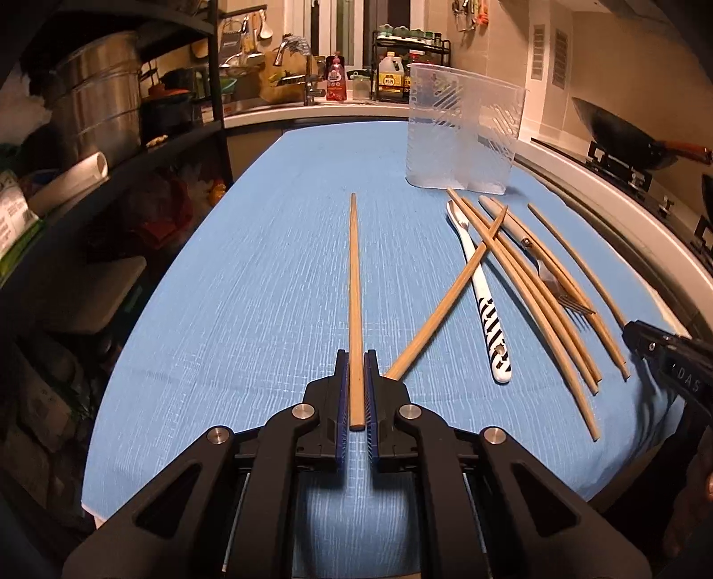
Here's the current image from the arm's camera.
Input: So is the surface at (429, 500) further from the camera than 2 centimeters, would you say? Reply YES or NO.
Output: YES
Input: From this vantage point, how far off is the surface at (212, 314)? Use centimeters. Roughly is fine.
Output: 15 centimeters
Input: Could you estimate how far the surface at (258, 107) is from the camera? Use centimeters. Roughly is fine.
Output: 116 centimeters
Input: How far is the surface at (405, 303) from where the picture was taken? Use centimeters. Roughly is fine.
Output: 16 centimeters
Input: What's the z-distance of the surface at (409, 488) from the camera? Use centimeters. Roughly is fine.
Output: 9 centimeters
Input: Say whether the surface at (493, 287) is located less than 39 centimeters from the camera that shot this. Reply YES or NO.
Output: YES
